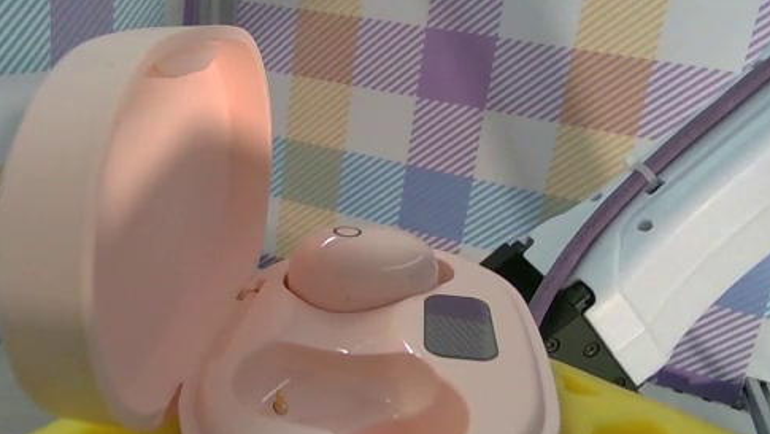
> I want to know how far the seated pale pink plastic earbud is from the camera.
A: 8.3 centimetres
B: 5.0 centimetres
A: 8.3 centimetres
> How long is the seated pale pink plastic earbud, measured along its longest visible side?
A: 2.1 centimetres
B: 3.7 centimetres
A: 2.1 centimetres
